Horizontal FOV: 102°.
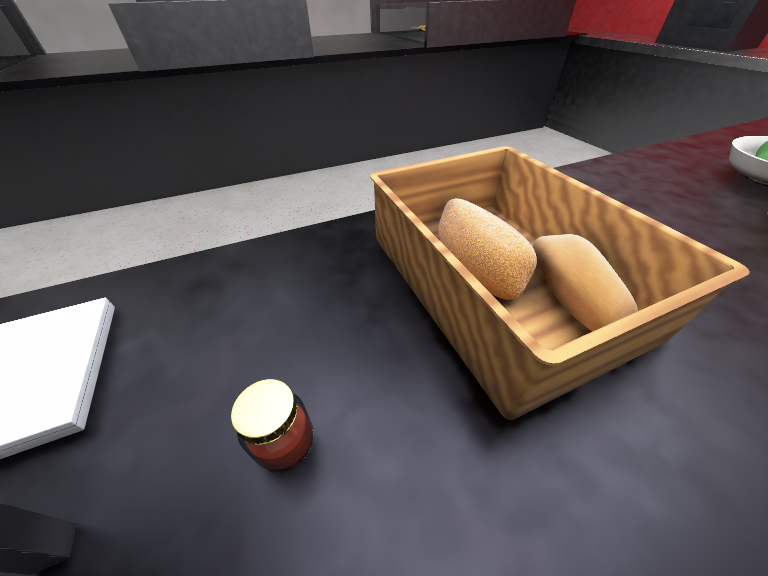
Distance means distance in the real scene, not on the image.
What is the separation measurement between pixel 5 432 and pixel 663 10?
524.2 cm

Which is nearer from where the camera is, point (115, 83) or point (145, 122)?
point (115, 83)

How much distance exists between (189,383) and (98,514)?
0.148 meters

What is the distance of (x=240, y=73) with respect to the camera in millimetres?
2410

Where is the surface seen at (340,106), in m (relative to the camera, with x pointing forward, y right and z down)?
(2.846, -0.398, -1.662)

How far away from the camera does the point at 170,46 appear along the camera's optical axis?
207.4cm

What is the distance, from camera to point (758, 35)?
8.038ft

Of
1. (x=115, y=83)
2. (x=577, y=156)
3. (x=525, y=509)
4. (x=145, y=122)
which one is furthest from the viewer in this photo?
(x=577, y=156)

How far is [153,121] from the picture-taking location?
7.827 ft

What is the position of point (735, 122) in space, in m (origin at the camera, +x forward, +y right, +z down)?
(2.448, 2.769, -1.304)

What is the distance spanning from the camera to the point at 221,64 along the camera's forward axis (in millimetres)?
2234

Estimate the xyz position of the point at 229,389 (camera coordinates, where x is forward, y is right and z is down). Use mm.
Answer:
(413, -205, 135)

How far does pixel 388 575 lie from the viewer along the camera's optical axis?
0.281 metres

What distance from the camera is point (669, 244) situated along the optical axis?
418mm

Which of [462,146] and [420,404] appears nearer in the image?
[420,404]

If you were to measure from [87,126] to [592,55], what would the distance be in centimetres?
461.3

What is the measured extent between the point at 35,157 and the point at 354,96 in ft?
8.087

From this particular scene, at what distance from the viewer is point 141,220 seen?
2.492 metres

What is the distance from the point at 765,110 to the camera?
2.292 meters

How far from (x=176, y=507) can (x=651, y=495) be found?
491 millimetres

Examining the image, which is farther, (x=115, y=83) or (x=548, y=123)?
(x=548, y=123)

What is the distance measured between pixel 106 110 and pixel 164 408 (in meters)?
2.904

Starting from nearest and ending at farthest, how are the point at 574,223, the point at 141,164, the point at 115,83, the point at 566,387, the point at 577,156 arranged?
the point at 566,387 → the point at 574,223 → the point at 115,83 → the point at 141,164 → the point at 577,156
